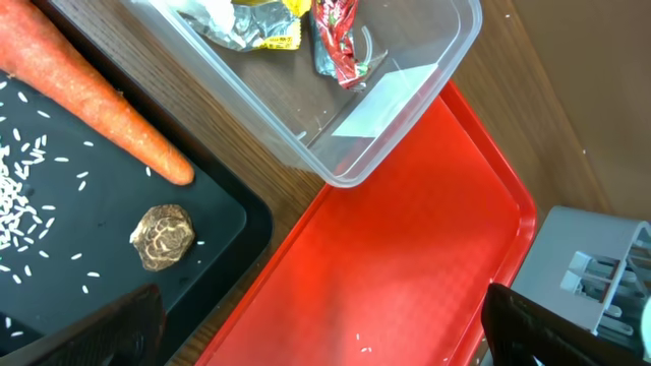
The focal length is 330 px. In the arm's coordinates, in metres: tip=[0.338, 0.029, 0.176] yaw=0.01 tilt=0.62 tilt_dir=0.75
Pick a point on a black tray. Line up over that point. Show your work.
Black tray: at (209, 198)
Going straight down, the gripper lands at: (214, 214)
Gap right in the picture ~ -0.004 m
Gap up in the picture ~ 0.012 m
Picture right, in the arm's axes = (cos(yaw), sin(yaw)) = (cos(0.01), sin(0.01)) = (1.000, 0.010)
Picture up, in the arm's axes = (-sin(yaw), cos(yaw)) = (-0.010, 1.000)
Move = gap right * picture right + gap up * picture up = -0.004 * (1.000, 0.010) + 0.012 * (-0.010, 1.000) = (-0.004, 0.012) m
Target = tip + move = (0.338, 0.029) + (-0.004, 0.012) = (0.334, 0.041) m
Distance to move = sqrt((-0.004)**2 + 0.012**2) = 0.013 m
Lined up already (within 0.02 m)? 0.013 < 0.02, so yes
